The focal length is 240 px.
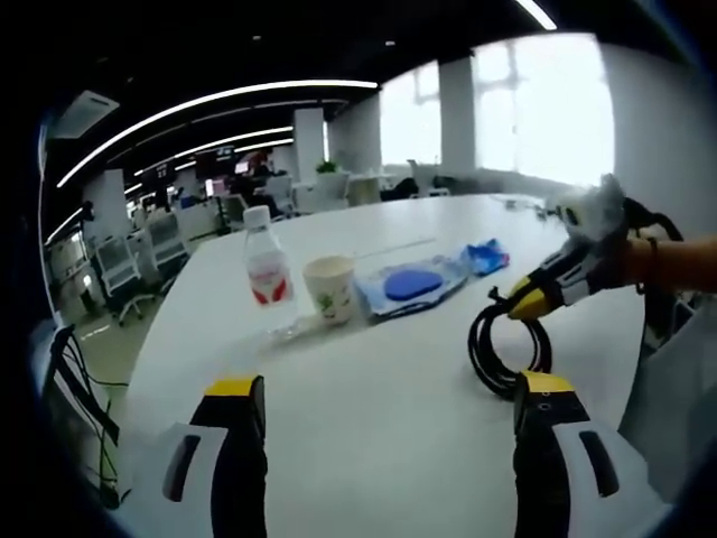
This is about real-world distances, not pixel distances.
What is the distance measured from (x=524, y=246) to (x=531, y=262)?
12.6 cm

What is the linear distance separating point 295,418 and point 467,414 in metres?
0.17

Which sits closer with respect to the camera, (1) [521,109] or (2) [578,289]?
(2) [578,289]

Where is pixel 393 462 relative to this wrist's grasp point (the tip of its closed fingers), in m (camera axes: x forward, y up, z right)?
(0.032, -0.108, 0.012)

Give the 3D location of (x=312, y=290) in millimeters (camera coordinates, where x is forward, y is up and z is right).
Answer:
(306, -20, -93)

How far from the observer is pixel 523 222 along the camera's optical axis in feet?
2.70

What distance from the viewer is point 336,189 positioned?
2375 millimetres

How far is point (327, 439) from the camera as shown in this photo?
6.94 inches

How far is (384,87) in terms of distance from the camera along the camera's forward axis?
11.576 feet

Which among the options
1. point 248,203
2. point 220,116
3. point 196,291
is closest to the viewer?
point 196,291

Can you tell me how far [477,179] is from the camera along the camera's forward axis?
2616 mm

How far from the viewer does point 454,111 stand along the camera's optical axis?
255.1cm

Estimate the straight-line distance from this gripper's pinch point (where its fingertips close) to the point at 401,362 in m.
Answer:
0.15

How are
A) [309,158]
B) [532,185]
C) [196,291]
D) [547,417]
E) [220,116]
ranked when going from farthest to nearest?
1. [309,158]
2. [220,116]
3. [532,185]
4. [196,291]
5. [547,417]

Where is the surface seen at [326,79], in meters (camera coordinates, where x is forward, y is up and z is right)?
(3.108, 3.551, -1.005)

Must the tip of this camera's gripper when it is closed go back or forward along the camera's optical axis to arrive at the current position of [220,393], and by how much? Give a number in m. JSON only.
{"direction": "back", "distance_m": 0.049}

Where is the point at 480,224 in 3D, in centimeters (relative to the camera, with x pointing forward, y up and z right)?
(77.1, 17.9, 34.3)

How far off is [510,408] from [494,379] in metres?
0.04

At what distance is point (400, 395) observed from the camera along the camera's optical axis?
223 millimetres

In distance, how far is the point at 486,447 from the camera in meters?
0.16

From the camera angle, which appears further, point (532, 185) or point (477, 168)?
point (477, 168)

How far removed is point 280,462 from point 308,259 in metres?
0.46

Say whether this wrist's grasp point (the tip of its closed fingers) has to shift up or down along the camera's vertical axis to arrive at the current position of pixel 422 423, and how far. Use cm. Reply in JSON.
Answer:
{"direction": "down", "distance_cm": 8.8}

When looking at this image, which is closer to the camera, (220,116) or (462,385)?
(462,385)

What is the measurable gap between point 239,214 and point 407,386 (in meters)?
2.15

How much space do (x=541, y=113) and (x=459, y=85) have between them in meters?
1.25

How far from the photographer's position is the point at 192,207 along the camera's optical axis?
3071 mm
